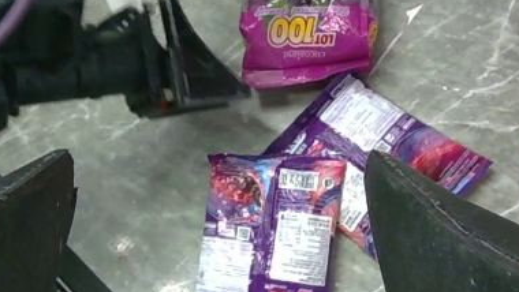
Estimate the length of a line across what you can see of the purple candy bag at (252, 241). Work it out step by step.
Actual size ≈ 11.6 cm
Edge pixels: (204, 233), (328, 255)
Size in the image = √((328 - 204)² + (255 - 233)²) = 126 px
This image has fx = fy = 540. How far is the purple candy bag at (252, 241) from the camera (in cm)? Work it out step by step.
Depth = focal length × actual size / size in the image = 540 × 11.6 / 126 = 49.7 cm
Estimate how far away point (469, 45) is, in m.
0.533
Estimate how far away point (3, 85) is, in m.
0.395
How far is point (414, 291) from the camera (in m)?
0.108
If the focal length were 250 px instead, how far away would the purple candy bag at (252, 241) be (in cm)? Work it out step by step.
Depth = focal length × actual size / size in the image = 250 × 11.6 / 126 = 23.0 cm
